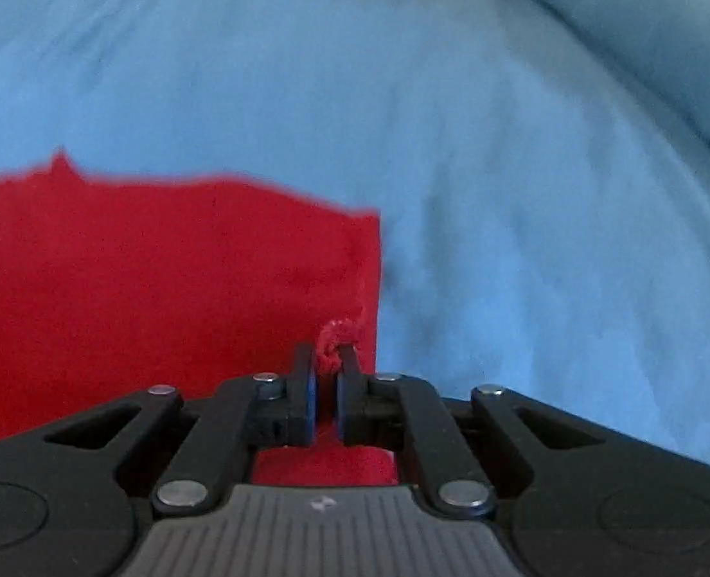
Operator: From the camera's point of view, is the spot at 491,401 or the spot at 227,460 farther away?
Robot: the spot at 491,401
Operator: Which is at a greater distance from the camera, the spot at 701,13 or the spot at 485,565?
Robot: the spot at 701,13
Operator: Would the spot at 559,468 be more than 0.1 meters from the camera in this shot?
Robot: nope
Operator: How far is the spot at 398,396 from where the picture was taken? In m, please.
Robot: 0.094 meters
Operator: What's the spatial distance between the spot at 227,460 and the spot at 559,468? In m, please.
Robot: 0.050 meters
Operator: depth from camera for the spot at 279,392
In m, please.
Robot: 0.100 meters
